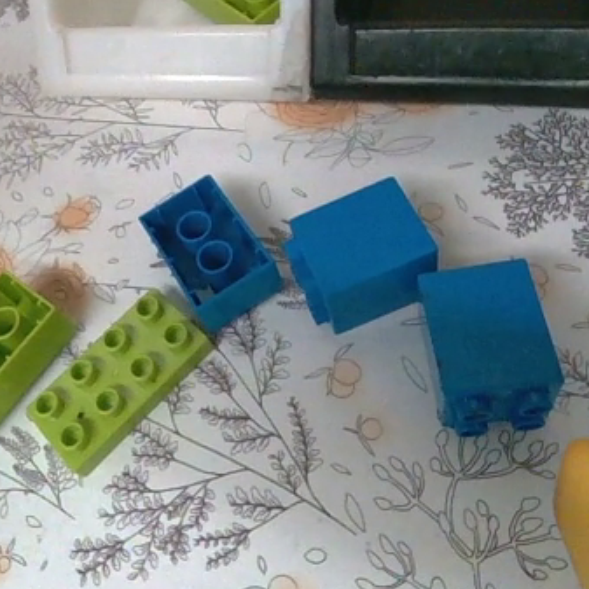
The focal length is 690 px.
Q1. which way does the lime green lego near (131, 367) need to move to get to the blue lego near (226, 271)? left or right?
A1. right

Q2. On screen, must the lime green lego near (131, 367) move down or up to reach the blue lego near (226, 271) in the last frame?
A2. up

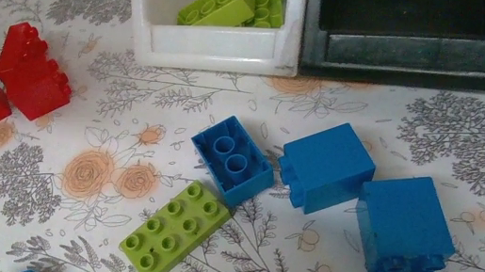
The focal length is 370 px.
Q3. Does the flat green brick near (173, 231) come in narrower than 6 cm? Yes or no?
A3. yes

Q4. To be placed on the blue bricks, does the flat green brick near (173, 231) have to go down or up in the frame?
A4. up

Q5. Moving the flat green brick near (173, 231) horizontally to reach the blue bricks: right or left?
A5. right

